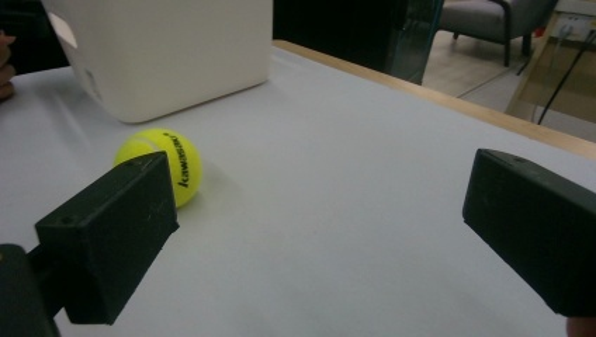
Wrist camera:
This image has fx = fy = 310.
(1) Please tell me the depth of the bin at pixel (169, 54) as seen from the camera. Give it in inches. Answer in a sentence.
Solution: The bin at pixel (169, 54) has a depth from the camera of 13.8 inches.
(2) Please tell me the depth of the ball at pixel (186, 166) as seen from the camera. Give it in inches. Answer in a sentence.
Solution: The ball at pixel (186, 166) has a depth from the camera of 9.3 inches.
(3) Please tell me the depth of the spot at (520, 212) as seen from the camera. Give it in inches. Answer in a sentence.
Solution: The spot at (520, 212) has a depth from the camera of 2.9 inches.
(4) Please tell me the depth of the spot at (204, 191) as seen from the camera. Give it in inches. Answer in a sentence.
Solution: The spot at (204, 191) has a depth from the camera of 11.2 inches.
